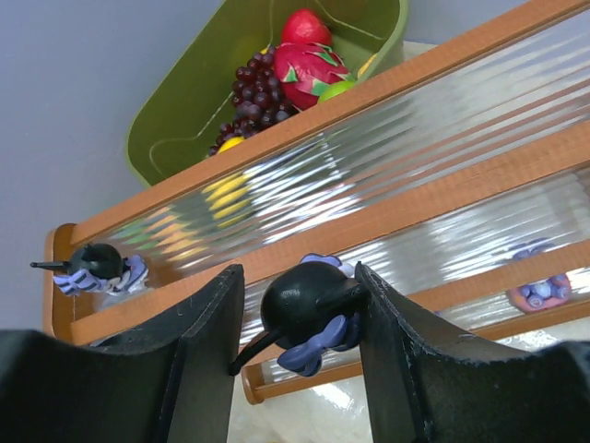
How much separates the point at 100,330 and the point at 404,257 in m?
0.264

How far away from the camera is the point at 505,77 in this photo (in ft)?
0.686

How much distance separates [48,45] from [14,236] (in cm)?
26.4

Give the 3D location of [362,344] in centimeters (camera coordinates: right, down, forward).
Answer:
(2.0, 4.0, 12.2)

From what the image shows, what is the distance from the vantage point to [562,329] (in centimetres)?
40.1

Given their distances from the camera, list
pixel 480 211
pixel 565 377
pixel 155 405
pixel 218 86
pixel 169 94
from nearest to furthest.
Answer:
pixel 565 377, pixel 155 405, pixel 480 211, pixel 169 94, pixel 218 86

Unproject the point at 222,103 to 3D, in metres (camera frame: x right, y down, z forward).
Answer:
(-0.133, -0.205, 0.602)

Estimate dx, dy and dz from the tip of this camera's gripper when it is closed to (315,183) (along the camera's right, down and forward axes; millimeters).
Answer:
(10, -47, 90)

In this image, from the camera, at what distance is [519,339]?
415mm

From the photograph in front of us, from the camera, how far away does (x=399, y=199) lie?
208 millimetres

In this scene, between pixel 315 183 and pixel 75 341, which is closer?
pixel 315 183

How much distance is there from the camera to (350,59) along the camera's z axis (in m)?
0.573

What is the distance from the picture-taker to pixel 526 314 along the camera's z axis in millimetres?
402

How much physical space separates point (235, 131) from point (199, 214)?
0.312 metres

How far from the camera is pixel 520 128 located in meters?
0.200

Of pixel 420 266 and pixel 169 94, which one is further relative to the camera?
pixel 169 94

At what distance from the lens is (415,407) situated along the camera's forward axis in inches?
2.67

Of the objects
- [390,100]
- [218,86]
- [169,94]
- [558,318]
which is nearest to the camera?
[390,100]

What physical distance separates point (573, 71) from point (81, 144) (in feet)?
1.940

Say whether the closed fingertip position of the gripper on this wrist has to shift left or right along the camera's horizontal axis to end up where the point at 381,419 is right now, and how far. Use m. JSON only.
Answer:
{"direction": "right", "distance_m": 0.022}

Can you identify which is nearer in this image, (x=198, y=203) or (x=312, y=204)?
(x=312, y=204)

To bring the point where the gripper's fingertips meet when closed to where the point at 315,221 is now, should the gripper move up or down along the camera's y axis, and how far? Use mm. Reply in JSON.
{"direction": "up", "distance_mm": 21}

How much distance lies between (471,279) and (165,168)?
45.2 centimetres

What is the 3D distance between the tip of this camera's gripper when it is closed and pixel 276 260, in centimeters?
8.1

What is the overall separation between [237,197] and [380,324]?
0.600 feet

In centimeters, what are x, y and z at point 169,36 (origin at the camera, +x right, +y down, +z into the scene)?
(-21.9, -31.4, 59.1)

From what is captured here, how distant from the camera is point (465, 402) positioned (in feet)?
0.175
